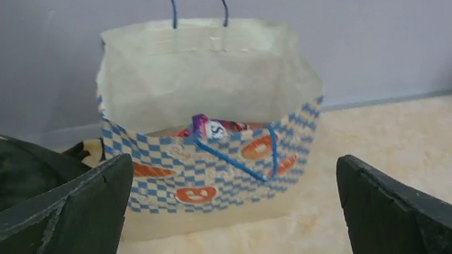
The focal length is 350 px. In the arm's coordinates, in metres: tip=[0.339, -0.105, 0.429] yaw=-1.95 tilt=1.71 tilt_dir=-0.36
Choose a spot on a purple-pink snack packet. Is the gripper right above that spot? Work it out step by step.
Purple-pink snack packet: pixel (210, 127)
Where the gripper would land: below the picture
Error right in the picture ≈ -0.021 m
Error up in the picture ≈ 0.304 m
Picture right, in the arm's axes = (cos(yaw), sin(yaw)) = (cos(-1.95), sin(-1.95)) = (-0.370, -0.929)
Picture up, in the arm's axes = (-sin(yaw), cos(yaw)) = (0.929, -0.370)
Move = error right × picture right + error up × picture up = -0.021 × (-0.370, -0.929) + 0.304 × (0.929, -0.370) = (0.290, -0.093) m
Target = tip + move = (0.339, -0.105) + (0.290, -0.093) = (0.629, -0.198) m
Distance to move = √(0.290² + (-0.093)²) = 0.305 m
Lined up (within 0.02 m)? 0.305 ≥ 0.02, so no
